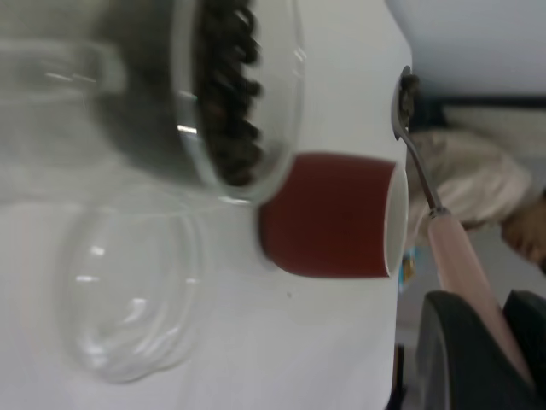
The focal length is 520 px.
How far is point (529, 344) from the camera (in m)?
0.12
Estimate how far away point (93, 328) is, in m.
0.22
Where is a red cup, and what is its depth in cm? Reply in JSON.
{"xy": [334, 222], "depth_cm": 32.9}
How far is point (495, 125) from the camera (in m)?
1.17
